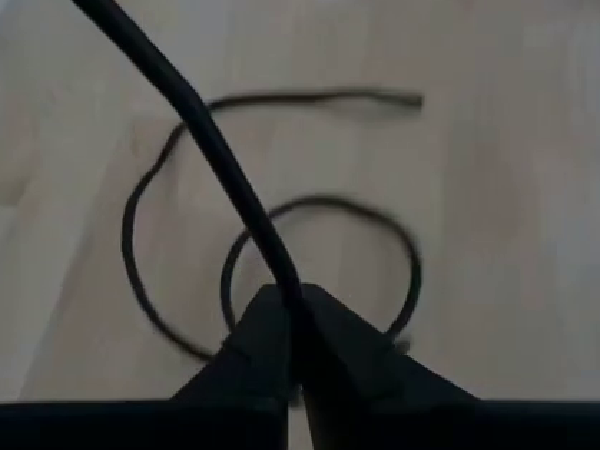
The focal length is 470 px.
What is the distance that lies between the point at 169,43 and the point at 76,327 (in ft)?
0.58

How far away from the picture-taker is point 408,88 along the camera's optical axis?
0.25m

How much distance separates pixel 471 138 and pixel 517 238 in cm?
5.5

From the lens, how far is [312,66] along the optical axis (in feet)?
0.86

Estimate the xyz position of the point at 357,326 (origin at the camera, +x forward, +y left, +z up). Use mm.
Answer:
(83, -10, -18)

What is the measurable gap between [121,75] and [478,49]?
0.20m

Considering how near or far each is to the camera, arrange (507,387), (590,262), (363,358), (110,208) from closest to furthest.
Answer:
(363,358) < (507,387) < (590,262) < (110,208)

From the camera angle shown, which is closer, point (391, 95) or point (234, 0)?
point (391, 95)

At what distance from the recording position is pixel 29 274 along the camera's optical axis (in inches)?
8.28

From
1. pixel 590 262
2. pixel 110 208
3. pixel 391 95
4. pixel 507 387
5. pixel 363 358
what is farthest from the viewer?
pixel 391 95

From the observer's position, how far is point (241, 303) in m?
0.20

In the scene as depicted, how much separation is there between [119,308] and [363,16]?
0.699 feet

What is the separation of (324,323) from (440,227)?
5.69 inches

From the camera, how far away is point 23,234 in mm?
221

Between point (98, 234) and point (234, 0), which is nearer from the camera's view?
point (98, 234)

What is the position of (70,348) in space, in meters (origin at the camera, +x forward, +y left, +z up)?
(0.193, 0.100, -0.054)

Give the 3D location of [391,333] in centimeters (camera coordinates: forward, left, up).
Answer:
(19.3, -3.6, -4.4)

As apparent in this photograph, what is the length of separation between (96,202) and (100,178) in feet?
0.05

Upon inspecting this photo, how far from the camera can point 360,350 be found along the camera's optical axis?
7.3 cm

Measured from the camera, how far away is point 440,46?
264 millimetres

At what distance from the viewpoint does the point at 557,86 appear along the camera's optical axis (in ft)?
0.81

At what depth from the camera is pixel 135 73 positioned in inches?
10.54

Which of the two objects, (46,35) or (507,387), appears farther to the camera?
(46,35)
